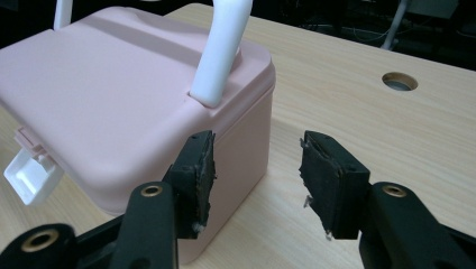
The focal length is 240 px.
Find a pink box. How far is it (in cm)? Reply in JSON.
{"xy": [97, 76], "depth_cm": 17.2}
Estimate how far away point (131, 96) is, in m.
0.16
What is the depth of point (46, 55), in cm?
19.6
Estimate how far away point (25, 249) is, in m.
0.05
